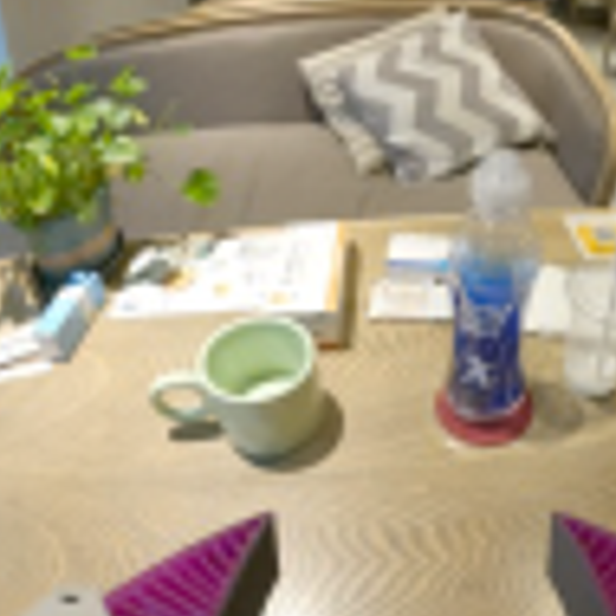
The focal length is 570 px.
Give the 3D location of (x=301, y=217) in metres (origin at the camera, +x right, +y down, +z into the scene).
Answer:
(-0.018, -0.197, 1.226)

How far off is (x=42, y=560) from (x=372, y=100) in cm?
120.8

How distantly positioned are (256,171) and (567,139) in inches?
30.48

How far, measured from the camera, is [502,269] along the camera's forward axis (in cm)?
36.9

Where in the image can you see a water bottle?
(489, 301)

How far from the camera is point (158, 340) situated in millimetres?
629

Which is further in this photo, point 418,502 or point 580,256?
point 580,256

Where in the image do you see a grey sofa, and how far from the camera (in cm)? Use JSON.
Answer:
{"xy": [236, 152], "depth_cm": 147.4}

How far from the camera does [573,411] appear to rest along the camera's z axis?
0.478 meters

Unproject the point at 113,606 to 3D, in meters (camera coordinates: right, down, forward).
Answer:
(-0.043, 0.060, 0.101)

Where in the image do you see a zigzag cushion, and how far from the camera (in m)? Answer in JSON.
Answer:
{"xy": [450, 87], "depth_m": 1.273}

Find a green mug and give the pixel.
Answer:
(262, 379)

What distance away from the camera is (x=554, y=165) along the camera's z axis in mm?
1269

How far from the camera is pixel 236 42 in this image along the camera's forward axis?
1.503 meters

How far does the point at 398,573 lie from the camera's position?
39.0 cm

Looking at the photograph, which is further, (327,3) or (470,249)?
(327,3)

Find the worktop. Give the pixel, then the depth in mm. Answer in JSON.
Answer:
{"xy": [81, 496], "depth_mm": 479}

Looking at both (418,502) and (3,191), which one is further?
(3,191)

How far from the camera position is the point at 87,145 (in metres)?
0.629

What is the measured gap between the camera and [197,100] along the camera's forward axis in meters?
1.601

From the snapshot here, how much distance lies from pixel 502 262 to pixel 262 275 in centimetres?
37.8

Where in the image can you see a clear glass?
(593, 327)

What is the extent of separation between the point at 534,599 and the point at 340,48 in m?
1.434
